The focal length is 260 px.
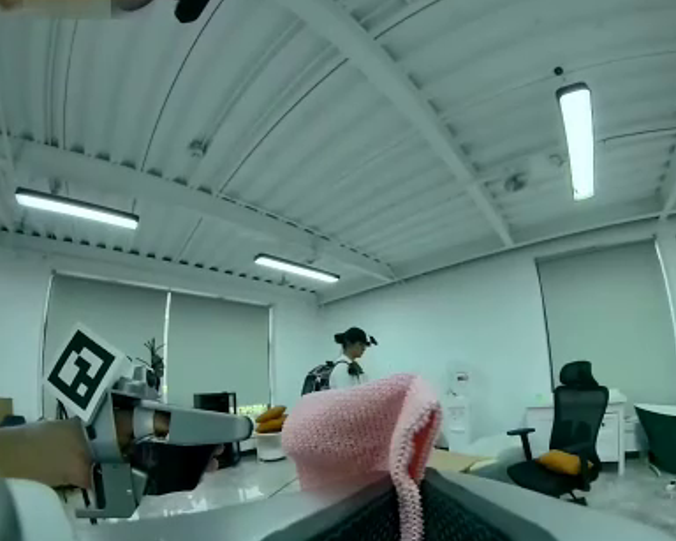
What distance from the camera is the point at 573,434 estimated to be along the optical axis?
108.9cm

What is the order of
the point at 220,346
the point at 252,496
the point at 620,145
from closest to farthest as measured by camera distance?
the point at 620,145 < the point at 252,496 < the point at 220,346

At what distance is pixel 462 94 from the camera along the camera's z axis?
5.017 feet

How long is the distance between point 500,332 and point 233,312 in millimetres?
3980

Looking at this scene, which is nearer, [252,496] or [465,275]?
[252,496]

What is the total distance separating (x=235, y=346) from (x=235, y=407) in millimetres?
1007

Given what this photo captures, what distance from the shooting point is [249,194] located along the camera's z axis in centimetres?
259.6

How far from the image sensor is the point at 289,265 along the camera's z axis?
3245mm

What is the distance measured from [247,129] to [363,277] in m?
3.018

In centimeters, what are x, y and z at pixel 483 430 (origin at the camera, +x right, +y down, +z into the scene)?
(168.1, 189.4, 244.5)

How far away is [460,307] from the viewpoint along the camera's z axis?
10.641 ft

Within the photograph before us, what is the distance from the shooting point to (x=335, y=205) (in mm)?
2755

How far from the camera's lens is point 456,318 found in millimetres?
3225

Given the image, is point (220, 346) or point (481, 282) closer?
point (481, 282)

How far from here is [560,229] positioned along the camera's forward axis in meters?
2.426

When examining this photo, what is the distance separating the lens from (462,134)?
1824 mm

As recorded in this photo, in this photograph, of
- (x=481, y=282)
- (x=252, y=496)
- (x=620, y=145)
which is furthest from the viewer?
(x=481, y=282)

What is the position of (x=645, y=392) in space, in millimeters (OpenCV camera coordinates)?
(3129, 1089, 1359)

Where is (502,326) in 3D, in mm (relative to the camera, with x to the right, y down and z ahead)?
(1990, 628, 2767)

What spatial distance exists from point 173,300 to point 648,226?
20.571ft

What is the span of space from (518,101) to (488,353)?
266.1 centimetres

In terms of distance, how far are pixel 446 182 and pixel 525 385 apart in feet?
7.887

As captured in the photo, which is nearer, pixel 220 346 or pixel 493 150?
pixel 493 150
